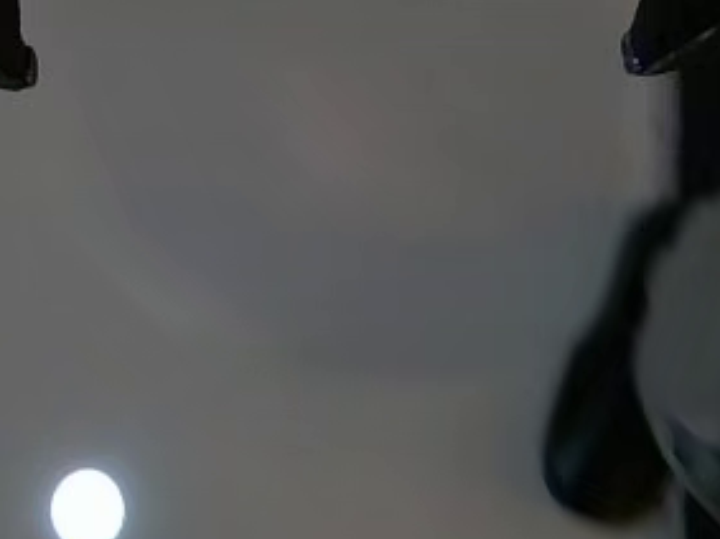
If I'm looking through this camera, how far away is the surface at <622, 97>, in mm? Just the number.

678

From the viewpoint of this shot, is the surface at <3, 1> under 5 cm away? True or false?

false

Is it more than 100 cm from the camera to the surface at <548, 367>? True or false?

false

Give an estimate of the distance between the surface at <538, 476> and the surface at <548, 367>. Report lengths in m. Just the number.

0.063

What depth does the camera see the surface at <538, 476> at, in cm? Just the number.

59.2

